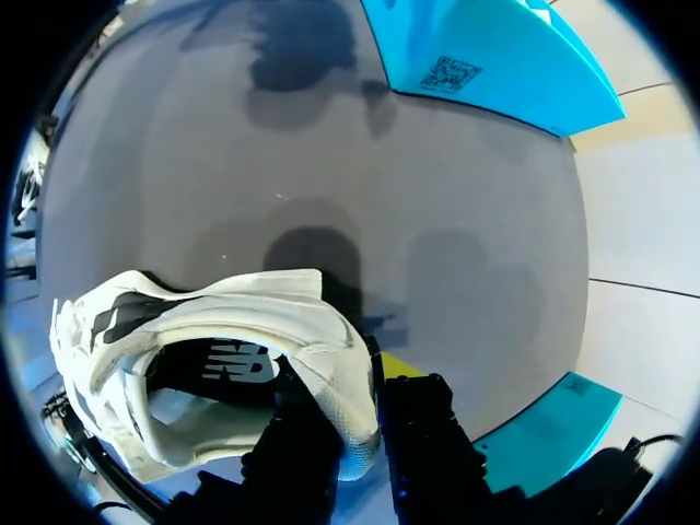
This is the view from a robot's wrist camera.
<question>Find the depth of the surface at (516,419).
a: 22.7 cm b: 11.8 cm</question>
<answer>a</answer>
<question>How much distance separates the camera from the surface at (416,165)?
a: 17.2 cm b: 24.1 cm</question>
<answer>a</answer>
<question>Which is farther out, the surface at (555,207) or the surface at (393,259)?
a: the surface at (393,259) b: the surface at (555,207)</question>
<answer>b</answer>
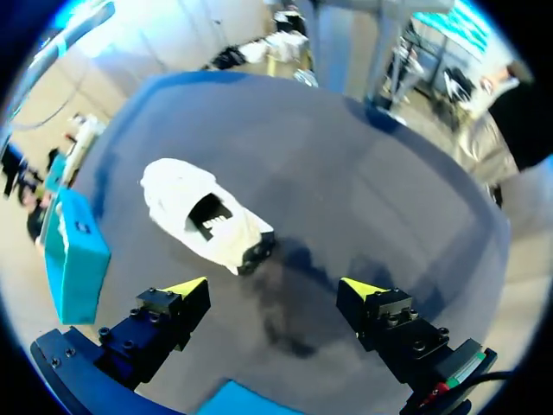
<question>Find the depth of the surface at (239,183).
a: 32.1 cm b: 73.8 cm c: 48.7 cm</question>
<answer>a</answer>
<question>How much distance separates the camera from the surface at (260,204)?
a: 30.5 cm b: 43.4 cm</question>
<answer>a</answer>
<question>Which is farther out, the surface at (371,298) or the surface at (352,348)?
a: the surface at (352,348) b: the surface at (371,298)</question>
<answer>a</answer>
